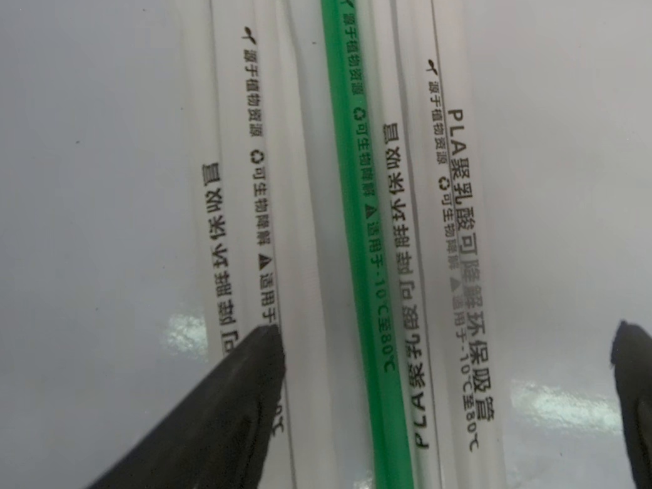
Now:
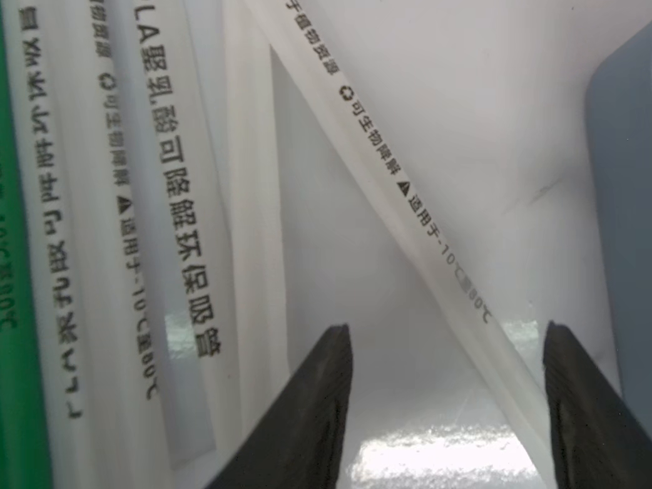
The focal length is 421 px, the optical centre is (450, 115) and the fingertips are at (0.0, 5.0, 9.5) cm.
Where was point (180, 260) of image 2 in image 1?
[477, 335]
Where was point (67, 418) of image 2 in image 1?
[417, 447]
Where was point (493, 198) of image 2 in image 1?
out of view
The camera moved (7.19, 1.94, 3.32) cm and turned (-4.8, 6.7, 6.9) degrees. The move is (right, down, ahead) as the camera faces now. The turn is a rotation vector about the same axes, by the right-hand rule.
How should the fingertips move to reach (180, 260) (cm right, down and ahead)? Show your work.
In image 1: (477, 335)
Lens distortion: small
Corrected for the turn = (477, 335) rotated by (4.8, -6.7, -6.9) degrees = (451, 289)
Shift in x = 451 − 180 = 271 px
Pixels from centre = 451 − 450 = 1 px
Depth = (focal length × move right − pixels from centre × move ahead) / shift = (421 × 7.19 − 1 × 3.32) / 271 = (3026.99 − 3.32) / 271 = 3023.67 / 271 = 11.2 cm
Right of the camera ≈ -7.2 cm
Down from the camera ≈ 3.6 cm
From the fingertips = (right, down, depth) − fingertips = (-7.2, 3.6, 11.2) − (0.0, 5.0, 9.5) = (-7.2, -1.4, 1.7) cm
Would the fingertips close on that exact spot? no
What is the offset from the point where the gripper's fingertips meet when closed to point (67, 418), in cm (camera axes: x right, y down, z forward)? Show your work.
In image 1: (417, 447)
Lens distortion: small
Corrected for the turn = (417, 447) rotated by (4.8, -6.7, -6.9) degrees = (407, 401)
Shift in x = 407 − 67 = 340 px
Pixels from centre = 407 − 450 = -43 px
Depth = (focal length × move right − pixels from centre × move ahead) / shift = (421 × 7.19 − (-43) × 3.32) / 340 = (3026.99 − (-142.76)) / 340 = 3169.75 / 340 = 9.3 cm
Right of the camera ≈ -8.5 cm
Down from the camera ≈ 6.3 cm
From the fingertips = (right, down, depth) − fingertips = (-8.5, 6.3, 9.3) − (0.0, 5.0, 9.5) = (-8.5, 1.3, -0.2) cm
Would the fingertips close on that exact spot? no
